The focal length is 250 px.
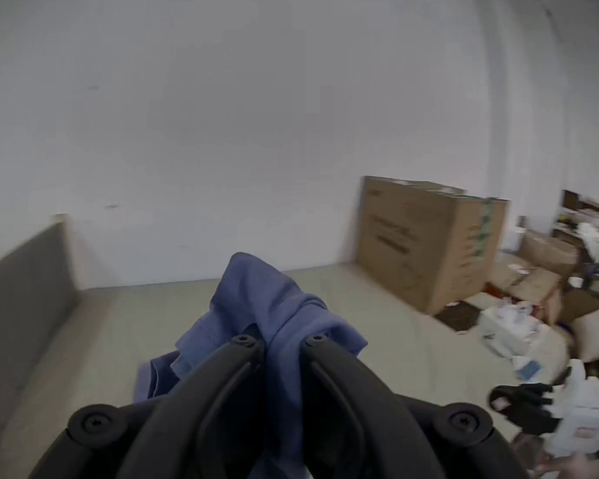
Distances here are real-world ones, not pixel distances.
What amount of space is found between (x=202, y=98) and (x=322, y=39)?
0.687m

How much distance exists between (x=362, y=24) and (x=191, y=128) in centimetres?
111.4

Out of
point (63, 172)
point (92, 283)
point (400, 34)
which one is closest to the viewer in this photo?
point (63, 172)

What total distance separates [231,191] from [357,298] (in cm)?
74.7

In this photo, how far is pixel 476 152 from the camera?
5.440 feet

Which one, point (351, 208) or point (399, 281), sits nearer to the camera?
point (399, 281)

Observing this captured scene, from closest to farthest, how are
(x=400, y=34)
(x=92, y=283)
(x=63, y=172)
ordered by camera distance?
1. (x=63, y=172)
2. (x=92, y=283)
3. (x=400, y=34)

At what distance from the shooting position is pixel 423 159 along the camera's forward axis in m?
1.449

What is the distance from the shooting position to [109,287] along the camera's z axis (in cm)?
97.1

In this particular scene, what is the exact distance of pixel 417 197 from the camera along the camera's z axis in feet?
3.158

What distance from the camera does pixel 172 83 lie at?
818mm

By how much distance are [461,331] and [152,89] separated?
1.626 meters

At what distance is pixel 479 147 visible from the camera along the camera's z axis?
1.656 m

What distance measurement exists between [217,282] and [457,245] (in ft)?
3.551

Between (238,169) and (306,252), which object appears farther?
(306,252)

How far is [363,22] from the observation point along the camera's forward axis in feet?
3.299

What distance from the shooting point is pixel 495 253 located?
1.033 m

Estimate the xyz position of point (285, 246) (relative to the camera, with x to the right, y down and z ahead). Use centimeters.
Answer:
(-7.1, 3.6, 127.1)

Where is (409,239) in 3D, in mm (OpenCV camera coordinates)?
(487, 6, 1028)

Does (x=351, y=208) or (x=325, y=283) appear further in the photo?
(x=351, y=208)

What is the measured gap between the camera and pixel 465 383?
0.578 metres

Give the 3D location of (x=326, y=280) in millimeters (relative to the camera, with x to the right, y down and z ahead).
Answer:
(139, 209, 1237)

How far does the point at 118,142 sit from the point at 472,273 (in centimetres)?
169.4
